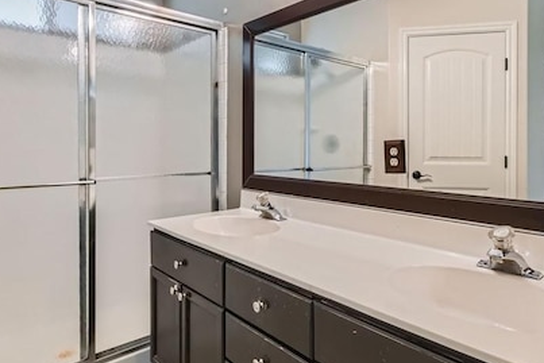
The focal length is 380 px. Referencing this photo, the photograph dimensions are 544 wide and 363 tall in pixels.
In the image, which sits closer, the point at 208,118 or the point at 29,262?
the point at 29,262

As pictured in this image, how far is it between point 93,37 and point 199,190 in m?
1.00

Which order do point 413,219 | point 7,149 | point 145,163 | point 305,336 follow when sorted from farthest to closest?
1. point 145,163
2. point 7,149
3. point 413,219
4. point 305,336

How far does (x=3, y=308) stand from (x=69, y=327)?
31cm

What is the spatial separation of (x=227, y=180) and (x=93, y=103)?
852mm

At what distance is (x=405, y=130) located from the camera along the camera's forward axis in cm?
137

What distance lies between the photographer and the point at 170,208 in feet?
7.13

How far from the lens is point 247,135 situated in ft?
6.73

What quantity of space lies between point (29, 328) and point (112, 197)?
2.17ft

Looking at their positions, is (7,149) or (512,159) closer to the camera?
(512,159)

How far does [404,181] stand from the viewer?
1365 millimetres

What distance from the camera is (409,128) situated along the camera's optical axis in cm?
136

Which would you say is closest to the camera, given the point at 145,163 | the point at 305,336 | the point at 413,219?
the point at 305,336

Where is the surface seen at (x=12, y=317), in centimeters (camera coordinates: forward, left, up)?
(173, 114, -59)

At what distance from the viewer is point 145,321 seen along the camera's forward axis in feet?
7.06

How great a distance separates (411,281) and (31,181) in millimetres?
1606

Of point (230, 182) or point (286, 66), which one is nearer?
point (286, 66)

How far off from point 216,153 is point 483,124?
4.90 feet

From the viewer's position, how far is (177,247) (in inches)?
61.6

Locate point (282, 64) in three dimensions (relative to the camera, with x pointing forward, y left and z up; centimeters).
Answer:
(186, -5, 60)

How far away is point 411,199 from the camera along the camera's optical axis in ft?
4.34

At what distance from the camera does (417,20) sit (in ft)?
4.26

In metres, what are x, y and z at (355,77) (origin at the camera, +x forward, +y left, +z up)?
(1.52, -0.35, 0.44)
